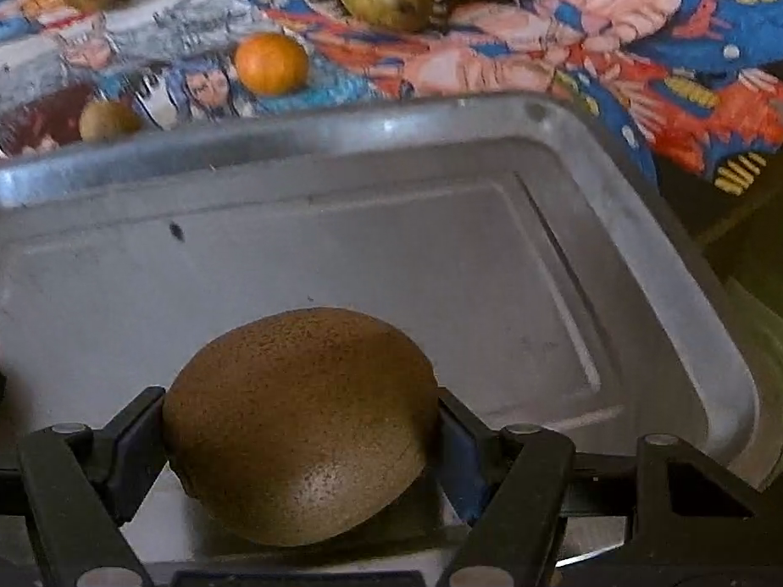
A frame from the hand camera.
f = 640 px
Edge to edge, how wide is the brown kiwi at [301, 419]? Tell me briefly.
Measured across, the brown kiwi at [301, 419] comes to 5.4 cm.
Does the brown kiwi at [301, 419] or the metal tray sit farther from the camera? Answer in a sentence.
Looking at the brown kiwi at [301, 419] and the metal tray, the one further back is the metal tray.
